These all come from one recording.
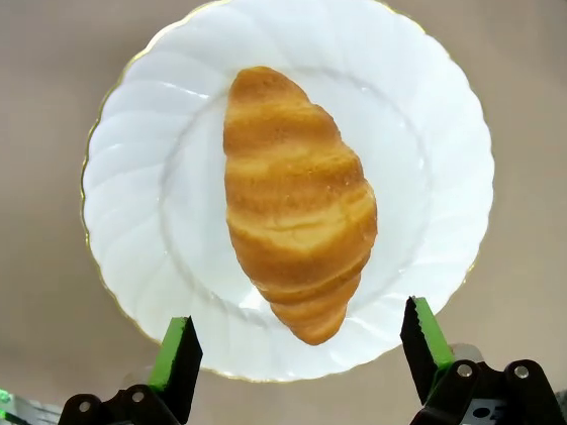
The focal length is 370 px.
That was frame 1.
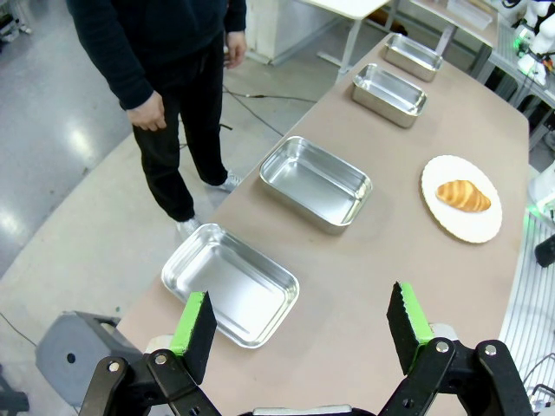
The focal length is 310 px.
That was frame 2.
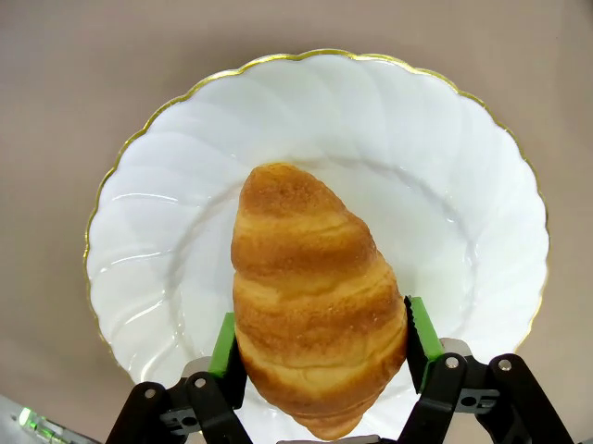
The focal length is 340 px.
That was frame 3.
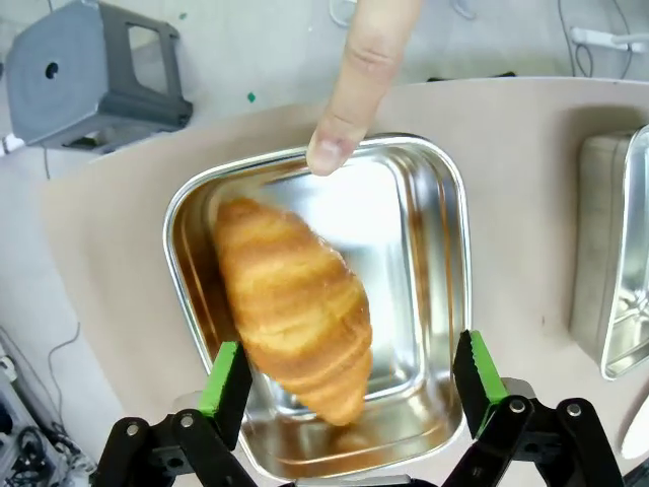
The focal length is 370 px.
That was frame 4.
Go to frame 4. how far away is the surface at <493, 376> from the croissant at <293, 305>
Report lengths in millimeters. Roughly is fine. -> 92 mm
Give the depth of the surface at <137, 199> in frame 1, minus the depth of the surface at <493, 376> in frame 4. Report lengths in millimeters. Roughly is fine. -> 63 mm
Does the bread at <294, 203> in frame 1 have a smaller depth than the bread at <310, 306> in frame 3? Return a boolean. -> false
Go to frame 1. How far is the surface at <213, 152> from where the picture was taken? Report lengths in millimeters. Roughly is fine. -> 169 mm
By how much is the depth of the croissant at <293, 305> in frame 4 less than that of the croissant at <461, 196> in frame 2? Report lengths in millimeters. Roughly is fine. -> 417 mm
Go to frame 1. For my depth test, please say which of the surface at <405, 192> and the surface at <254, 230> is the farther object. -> the surface at <405, 192>
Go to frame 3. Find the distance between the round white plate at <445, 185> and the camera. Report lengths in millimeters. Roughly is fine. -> 123 mm
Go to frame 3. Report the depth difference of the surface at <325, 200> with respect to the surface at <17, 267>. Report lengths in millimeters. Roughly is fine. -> -41 mm
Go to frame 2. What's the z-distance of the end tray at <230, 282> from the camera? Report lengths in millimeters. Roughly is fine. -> 491 mm
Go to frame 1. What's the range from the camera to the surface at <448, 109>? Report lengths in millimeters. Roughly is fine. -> 172 mm
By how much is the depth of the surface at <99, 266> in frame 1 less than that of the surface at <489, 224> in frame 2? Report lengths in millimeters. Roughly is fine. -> 408 mm
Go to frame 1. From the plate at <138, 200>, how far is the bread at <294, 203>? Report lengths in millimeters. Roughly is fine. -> 79 mm
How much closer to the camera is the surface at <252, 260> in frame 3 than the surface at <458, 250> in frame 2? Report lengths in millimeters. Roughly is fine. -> 453 mm
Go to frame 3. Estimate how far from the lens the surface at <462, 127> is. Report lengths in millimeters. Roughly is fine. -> 110 mm
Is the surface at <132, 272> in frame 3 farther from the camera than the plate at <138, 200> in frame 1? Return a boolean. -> false
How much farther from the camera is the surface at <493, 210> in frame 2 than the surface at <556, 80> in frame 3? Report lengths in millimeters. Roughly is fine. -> 493 mm
